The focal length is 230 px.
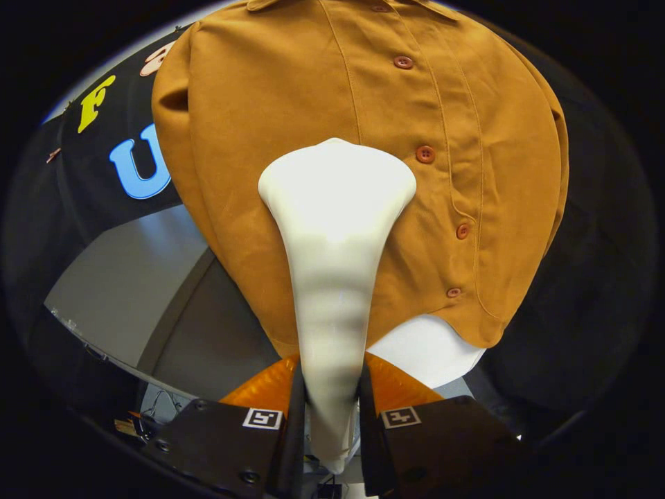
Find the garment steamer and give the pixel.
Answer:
(334, 229)

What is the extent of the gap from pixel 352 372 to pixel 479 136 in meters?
0.230

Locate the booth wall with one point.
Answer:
[99, 179]

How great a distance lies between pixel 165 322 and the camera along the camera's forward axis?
12.4 centimetres

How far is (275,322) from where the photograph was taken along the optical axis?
0.710 ft

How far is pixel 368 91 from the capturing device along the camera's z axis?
0.134 meters

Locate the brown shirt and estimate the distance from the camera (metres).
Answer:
[271,139], 0.156 metres

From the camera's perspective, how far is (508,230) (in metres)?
0.188

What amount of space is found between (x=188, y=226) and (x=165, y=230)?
0.159 ft

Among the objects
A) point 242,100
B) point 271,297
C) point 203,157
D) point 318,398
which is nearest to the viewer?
point 318,398

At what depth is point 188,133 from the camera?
0.477 ft

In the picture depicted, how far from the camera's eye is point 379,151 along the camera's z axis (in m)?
0.150

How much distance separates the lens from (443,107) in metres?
0.135

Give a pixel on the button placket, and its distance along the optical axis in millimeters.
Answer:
[438, 153], 155 millimeters

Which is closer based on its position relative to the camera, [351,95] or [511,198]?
[351,95]

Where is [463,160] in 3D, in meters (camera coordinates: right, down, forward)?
(0.112, -0.089, 0.157)

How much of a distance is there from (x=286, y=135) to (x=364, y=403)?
20.2 centimetres

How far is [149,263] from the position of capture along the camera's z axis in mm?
184

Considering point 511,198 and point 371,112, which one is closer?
point 371,112

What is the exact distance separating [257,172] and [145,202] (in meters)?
0.866

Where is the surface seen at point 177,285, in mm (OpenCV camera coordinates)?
(-124, 32, 149)
